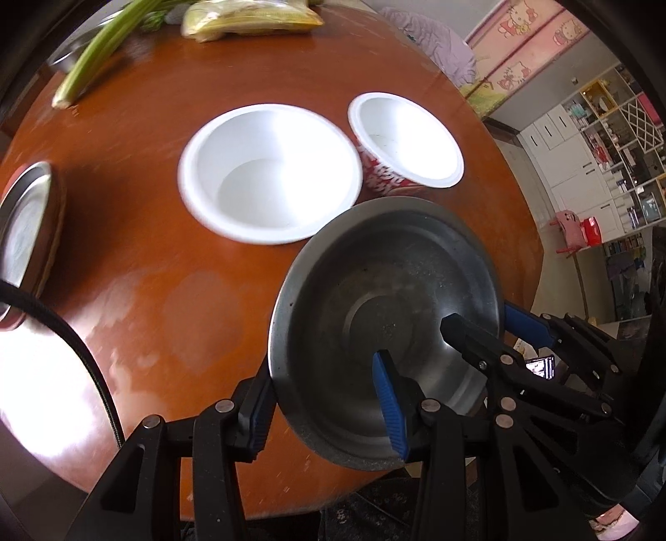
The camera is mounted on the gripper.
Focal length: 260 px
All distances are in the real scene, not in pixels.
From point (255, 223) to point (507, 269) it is 28.1 cm.
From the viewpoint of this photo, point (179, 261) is 15.6 cm away.
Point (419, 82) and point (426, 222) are 35.8 cm apart.
